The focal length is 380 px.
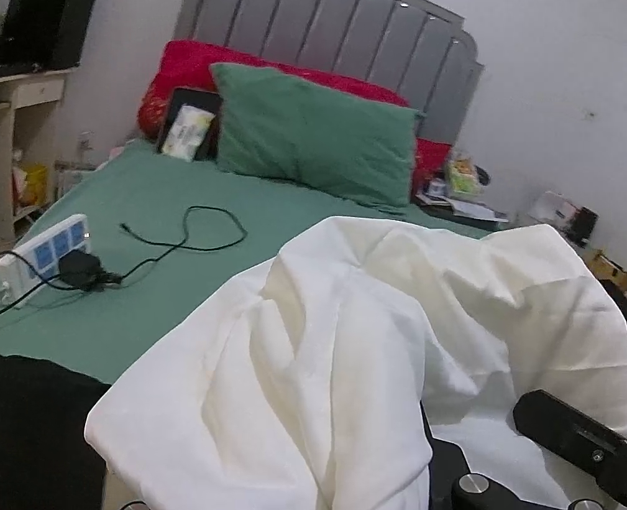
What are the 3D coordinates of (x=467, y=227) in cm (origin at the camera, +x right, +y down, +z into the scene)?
(54.4, -10.7, 129.2)

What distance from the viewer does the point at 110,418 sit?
68mm

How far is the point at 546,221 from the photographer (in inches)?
80.82

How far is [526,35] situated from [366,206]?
1.516 metres

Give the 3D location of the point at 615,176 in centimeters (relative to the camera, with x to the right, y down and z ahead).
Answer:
(182.9, -57.4, 180.7)

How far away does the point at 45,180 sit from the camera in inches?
55.48

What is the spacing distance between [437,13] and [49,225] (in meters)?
1.764

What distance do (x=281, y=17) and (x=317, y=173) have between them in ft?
2.880

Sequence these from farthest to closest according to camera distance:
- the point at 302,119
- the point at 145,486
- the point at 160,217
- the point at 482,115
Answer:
the point at 482,115, the point at 302,119, the point at 160,217, the point at 145,486

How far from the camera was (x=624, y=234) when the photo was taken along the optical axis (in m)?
1.704

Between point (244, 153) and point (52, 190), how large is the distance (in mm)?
1079

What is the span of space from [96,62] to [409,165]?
1.481 metres

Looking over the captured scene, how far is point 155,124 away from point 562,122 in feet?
7.128

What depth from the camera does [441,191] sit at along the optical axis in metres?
1.420

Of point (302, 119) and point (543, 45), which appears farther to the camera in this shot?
point (543, 45)

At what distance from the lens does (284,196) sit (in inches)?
42.01

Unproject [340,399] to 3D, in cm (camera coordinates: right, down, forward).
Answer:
(0.6, 3.2, 8.2)

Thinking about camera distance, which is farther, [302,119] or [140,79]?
[140,79]

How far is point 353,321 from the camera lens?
0.098m

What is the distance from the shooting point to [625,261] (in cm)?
168.0

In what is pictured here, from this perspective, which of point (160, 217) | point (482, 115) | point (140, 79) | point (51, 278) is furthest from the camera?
point (482, 115)

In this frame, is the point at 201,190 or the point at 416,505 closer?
the point at 416,505

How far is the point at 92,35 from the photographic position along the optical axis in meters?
1.342
